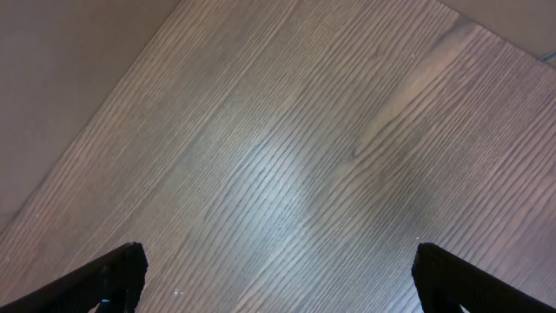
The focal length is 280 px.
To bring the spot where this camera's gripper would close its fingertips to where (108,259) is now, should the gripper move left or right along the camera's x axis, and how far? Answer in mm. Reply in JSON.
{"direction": "left", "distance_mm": 47}

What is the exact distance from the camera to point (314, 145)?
1.361 feet

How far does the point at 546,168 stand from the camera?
1.217 ft

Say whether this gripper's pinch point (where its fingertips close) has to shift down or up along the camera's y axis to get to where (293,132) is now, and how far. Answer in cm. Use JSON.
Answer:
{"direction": "up", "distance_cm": 6.9}

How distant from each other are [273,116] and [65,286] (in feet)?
1.235

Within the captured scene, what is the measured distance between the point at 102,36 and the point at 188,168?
8.78 inches

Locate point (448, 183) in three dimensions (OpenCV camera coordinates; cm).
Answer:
(23.8, 3.9, 38.5)

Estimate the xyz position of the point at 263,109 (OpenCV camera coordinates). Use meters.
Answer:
(-0.018, -0.069, 0.430)

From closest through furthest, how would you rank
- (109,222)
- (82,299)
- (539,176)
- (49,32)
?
(82,299) → (49,32) → (539,176) → (109,222)

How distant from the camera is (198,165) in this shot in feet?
1.431

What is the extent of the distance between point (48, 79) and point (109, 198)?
19.2cm

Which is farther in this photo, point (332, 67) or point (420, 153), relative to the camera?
point (332, 67)

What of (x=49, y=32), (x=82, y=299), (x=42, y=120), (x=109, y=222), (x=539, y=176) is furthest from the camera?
(x=109, y=222)

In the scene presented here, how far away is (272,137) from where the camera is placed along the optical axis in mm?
425

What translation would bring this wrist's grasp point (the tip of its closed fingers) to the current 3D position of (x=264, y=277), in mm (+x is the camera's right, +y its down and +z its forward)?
(-16, 142, 313)

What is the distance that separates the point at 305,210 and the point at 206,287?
0.187 m

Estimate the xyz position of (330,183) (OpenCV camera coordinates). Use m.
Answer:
(0.079, 0.041, 0.407)

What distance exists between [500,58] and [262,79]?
0.339 meters

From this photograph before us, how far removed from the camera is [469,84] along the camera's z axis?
0.393 meters

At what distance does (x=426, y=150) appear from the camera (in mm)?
393

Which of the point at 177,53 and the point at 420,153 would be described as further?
the point at 177,53

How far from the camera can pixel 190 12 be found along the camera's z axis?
461mm

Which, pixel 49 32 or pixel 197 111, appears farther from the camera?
pixel 197 111

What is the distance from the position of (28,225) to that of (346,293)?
52.3cm

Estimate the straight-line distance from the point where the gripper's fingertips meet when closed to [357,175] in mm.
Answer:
330

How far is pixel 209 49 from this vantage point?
0.451 metres

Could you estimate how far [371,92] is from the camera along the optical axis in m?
0.411
